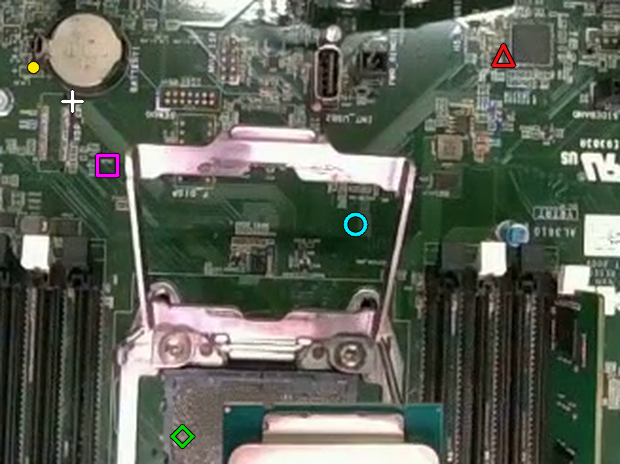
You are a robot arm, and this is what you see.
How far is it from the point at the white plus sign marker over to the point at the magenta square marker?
2.0 cm

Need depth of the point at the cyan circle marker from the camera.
20.7 cm

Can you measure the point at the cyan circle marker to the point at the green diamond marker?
7.3 cm

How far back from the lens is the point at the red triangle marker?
20.9 cm

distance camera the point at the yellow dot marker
20.2 cm

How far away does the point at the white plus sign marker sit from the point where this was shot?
20.3 cm

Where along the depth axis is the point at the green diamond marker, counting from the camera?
20.1 cm

